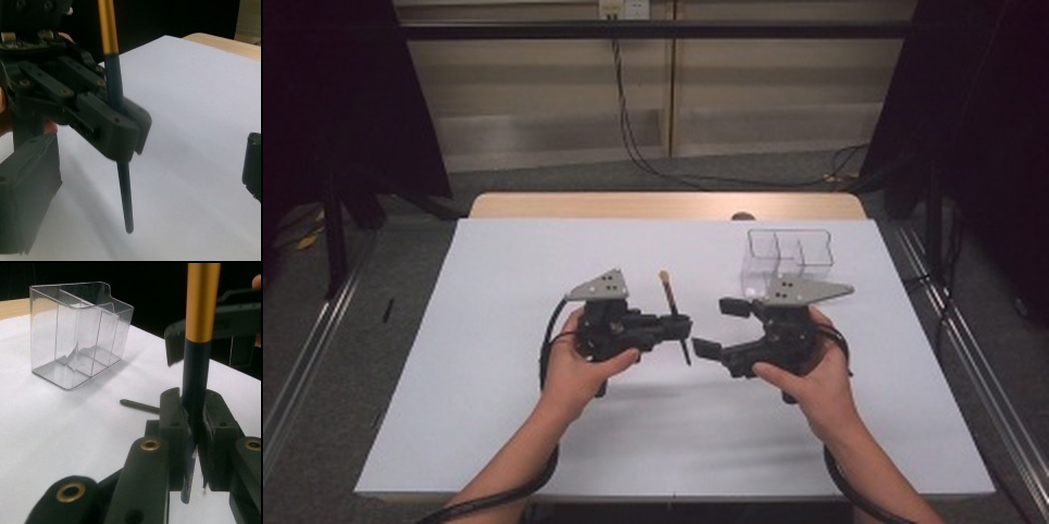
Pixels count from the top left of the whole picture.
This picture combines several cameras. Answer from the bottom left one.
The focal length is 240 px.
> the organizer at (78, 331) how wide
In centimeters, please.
12.4 cm.
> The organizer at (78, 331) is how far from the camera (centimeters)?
24.2 cm.
